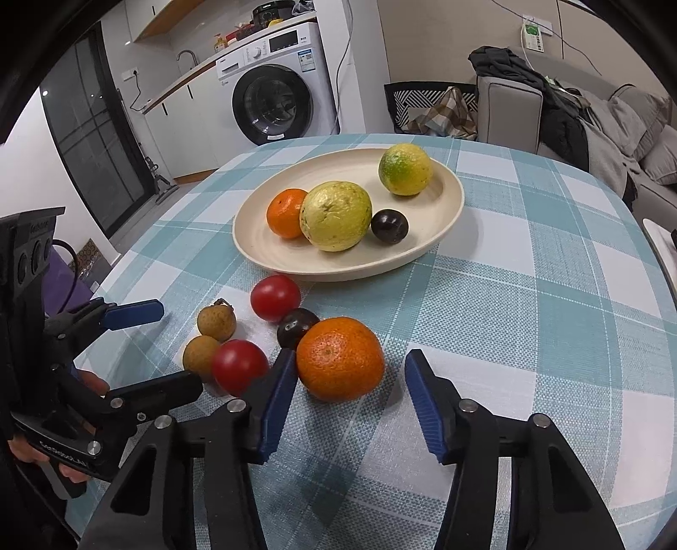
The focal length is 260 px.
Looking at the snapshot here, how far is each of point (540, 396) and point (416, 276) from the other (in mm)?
110

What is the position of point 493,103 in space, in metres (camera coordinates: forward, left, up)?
(0.547, -0.438, 0.581)

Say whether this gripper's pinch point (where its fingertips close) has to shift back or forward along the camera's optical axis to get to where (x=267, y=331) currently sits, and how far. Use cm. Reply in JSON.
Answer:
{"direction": "forward", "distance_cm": 3.1}

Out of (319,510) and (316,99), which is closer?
(319,510)

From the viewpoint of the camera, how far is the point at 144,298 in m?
0.210

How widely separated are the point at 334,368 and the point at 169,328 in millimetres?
164

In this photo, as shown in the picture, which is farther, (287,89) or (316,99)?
(287,89)

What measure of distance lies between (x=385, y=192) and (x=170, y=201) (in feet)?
7.309

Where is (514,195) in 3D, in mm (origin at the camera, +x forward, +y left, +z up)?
(216, -169, 101)

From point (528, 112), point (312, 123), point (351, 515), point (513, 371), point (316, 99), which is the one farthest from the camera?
point (312, 123)

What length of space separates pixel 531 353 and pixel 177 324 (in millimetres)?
253

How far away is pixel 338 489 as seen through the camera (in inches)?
3.77

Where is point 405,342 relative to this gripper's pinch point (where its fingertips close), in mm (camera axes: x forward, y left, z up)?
(11, -29, 9)

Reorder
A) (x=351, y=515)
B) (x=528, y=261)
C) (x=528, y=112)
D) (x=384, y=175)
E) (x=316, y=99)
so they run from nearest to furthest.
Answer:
(x=351, y=515) < (x=528, y=261) < (x=384, y=175) < (x=528, y=112) < (x=316, y=99)

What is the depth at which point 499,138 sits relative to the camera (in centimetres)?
63.4

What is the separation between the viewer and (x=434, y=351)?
0.134m

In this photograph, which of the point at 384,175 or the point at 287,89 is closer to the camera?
the point at 384,175

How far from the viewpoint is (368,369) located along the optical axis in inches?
4.15

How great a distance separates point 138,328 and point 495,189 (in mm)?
381

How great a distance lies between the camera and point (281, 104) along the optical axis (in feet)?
3.765

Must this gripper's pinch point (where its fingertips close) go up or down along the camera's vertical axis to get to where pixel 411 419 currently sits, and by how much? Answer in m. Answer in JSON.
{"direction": "down", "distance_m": 0.025}

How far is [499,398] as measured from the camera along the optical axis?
110 millimetres

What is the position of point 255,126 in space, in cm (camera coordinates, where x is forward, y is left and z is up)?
(107.7, 49.5, 86.5)

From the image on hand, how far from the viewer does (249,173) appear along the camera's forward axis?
14.03 inches

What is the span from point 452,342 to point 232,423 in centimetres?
11.6

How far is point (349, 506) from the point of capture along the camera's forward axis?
3.52 inches

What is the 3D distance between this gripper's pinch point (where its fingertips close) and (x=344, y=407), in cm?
2.3
